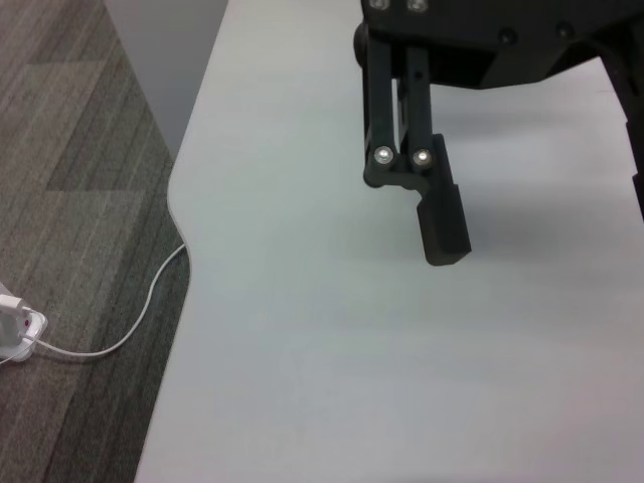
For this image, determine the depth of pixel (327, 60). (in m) 0.346 m
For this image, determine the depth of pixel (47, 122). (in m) 1.617 m
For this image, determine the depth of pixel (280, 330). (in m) 0.241 m
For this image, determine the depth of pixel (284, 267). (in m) 0.260 m
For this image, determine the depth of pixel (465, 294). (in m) 0.243 m
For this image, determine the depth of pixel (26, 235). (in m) 1.374 m
